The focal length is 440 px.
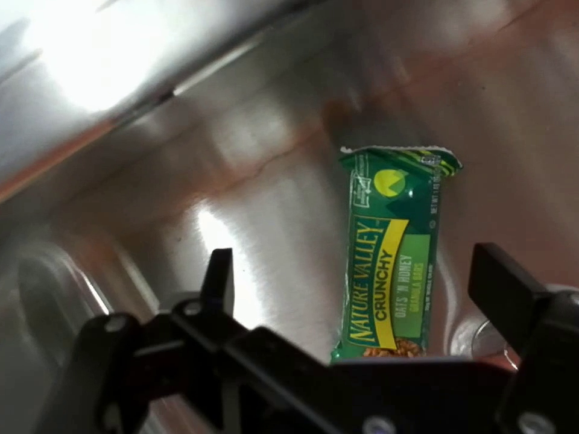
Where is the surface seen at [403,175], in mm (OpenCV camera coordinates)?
(51, -19, 201)

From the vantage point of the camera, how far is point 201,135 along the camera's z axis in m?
0.226

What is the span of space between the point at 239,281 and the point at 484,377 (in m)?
0.165

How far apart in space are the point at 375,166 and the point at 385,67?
0.157ft

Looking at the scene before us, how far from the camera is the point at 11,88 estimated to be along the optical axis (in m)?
0.115

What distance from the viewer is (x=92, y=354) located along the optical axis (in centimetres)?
9.6

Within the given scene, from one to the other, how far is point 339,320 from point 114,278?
4.86 inches

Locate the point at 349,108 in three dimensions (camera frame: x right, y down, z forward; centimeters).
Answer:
(2.9, -5.3, 21.5)

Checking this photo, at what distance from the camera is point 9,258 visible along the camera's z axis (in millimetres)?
201

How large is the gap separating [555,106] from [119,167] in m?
0.213

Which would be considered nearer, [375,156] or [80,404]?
[80,404]

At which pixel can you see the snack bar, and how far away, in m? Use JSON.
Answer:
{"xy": [392, 259], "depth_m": 0.208}

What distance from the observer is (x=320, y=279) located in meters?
0.237

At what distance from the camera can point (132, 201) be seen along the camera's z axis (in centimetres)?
23.3

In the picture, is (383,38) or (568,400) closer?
(568,400)

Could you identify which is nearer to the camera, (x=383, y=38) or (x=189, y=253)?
(x=383, y=38)

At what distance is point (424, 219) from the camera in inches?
7.97

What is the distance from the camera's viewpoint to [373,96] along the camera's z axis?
212 mm
